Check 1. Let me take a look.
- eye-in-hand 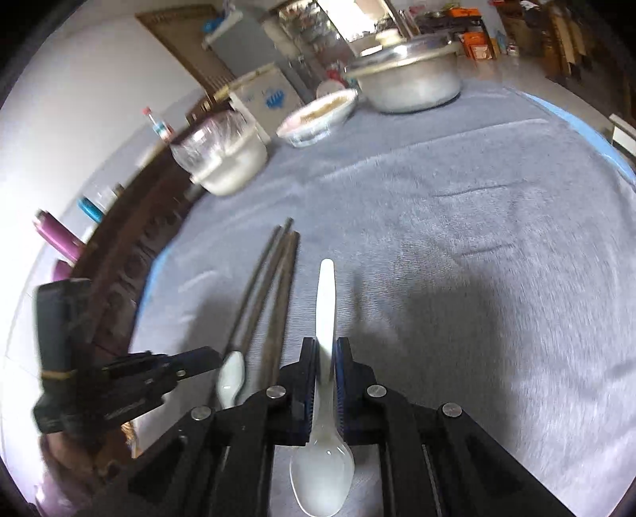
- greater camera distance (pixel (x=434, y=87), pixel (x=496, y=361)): pixel (x=434, y=87)
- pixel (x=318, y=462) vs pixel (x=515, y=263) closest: pixel (x=318, y=462)
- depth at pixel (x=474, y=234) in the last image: 15.5 cm
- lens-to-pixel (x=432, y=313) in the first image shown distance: 14.4 cm
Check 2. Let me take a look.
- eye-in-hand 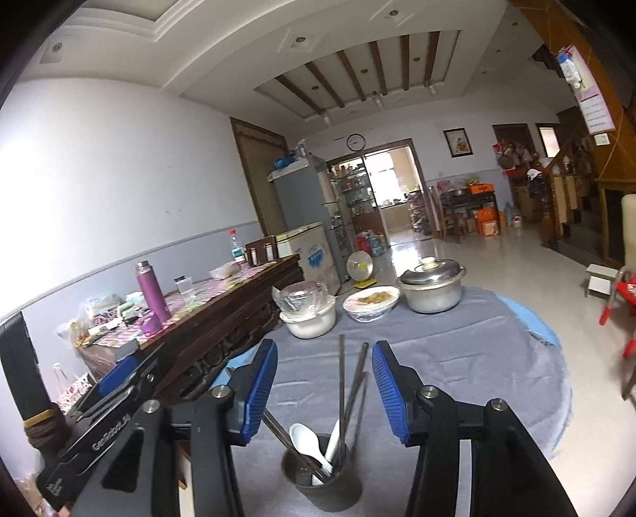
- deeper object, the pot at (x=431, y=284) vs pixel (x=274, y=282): pixel (x=274, y=282)
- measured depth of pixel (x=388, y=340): 59.4 cm
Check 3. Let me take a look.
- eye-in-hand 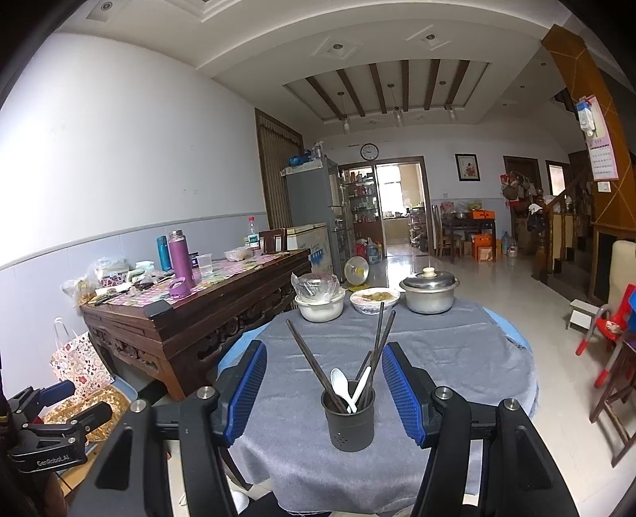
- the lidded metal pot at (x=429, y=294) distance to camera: 73.9 cm
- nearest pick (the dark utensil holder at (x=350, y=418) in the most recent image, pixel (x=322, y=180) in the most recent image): the dark utensil holder at (x=350, y=418) in the most recent image
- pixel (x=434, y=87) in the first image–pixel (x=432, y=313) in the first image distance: 33.8 cm
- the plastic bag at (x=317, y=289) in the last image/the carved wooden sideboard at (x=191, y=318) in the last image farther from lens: the plastic bag
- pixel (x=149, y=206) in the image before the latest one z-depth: 140.0 cm
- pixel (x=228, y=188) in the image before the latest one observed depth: 233.2 cm
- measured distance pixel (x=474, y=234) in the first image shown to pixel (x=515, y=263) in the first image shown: 4.0 cm
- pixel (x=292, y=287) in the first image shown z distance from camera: 22.1 cm
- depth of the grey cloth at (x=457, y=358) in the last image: 50.4 cm
